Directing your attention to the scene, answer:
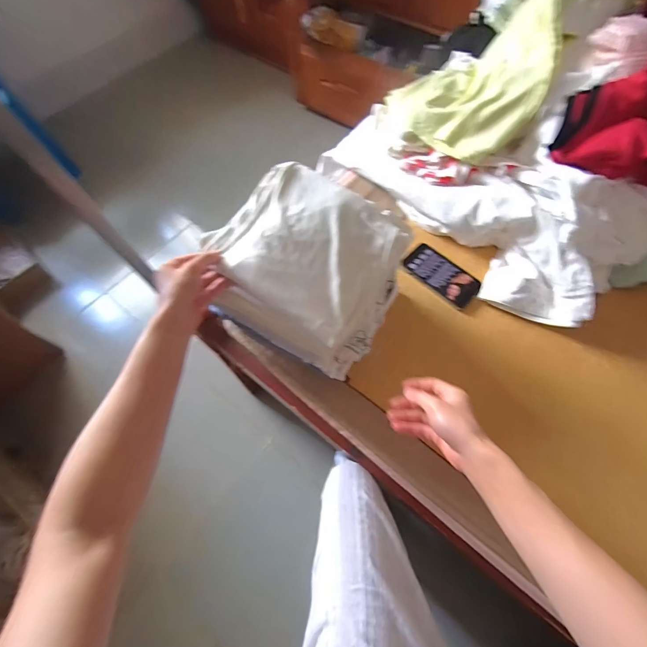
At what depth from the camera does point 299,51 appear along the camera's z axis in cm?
141.3

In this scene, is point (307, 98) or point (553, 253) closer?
point (553, 253)

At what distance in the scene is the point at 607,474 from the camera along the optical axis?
0.498 m

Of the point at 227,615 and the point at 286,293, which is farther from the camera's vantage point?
the point at 227,615

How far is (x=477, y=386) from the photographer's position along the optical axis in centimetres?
58.9

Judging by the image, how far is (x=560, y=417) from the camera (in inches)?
21.08

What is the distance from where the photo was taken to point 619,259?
585 mm

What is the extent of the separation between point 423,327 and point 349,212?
26.3 cm

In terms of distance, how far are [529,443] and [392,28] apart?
1.343 metres

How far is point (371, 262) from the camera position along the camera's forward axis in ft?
1.547

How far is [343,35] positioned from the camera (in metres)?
1.254

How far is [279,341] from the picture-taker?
1.708 ft

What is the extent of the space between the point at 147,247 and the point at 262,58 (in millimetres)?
1062

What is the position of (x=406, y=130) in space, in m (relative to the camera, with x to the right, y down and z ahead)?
(0.160, -0.370, 0.678)

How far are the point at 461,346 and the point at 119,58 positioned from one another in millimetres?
2106

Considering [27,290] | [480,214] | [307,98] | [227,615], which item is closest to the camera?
[480,214]

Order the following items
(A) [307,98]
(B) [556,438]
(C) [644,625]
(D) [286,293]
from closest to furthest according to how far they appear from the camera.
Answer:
(C) [644,625] < (D) [286,293] < (B) [556,438] < (A) [307,98]

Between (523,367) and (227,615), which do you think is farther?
(227,615)

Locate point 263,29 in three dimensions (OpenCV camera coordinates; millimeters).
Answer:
(-214, -1060, 1304)

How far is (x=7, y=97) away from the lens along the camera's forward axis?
49.71 inches

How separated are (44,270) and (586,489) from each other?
1650mm

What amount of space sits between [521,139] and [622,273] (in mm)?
295

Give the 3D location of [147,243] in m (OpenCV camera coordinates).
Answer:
(-0.933, -0.420, 1.908)
